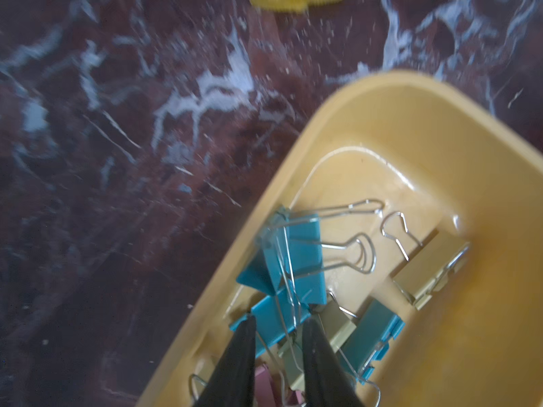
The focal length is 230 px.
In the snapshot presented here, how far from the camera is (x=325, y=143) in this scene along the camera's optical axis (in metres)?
0.156

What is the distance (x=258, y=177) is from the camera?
0.164 m

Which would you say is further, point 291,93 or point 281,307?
point 291,93

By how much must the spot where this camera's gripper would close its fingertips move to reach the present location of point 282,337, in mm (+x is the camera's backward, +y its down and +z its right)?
(-43, 26, 4)

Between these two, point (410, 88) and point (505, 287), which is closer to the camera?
point (410, 88)

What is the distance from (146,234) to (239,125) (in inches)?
3.80

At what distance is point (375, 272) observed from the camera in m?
0.166

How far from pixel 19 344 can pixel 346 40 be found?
30.2 cm

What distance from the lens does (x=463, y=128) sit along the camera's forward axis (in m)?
0.110

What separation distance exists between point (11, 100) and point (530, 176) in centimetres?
30.9

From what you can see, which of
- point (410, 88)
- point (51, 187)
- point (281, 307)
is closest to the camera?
point (410, 88)

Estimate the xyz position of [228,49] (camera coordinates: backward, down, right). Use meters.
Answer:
(-0.162, -0.102, -0.030)

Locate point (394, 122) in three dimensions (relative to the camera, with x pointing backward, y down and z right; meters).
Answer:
(-0.130, -0.043, 0.071)

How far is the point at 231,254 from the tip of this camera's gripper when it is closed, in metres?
0.036

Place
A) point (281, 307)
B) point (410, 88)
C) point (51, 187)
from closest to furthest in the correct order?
point (410, 88)
point (281, 307)
point (51, 187)

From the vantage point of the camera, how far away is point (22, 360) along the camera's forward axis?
160 mm

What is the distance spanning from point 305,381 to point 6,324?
0.206 m

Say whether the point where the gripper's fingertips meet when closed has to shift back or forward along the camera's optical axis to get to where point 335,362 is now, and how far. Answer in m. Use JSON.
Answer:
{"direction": "back", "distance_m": 0.026}

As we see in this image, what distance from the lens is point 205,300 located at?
3.83 inches

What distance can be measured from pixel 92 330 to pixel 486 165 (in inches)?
10.35

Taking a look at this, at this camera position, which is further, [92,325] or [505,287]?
[92,325]

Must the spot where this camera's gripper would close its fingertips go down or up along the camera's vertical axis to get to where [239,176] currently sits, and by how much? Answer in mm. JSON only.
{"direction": "up", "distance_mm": 68}

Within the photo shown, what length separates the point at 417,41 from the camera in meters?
0.168

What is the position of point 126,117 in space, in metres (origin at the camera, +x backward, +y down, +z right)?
(-0.159, -0.055, -0.099)

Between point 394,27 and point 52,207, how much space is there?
0.271m

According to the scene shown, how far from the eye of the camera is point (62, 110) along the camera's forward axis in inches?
6.20

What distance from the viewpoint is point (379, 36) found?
0.166 m
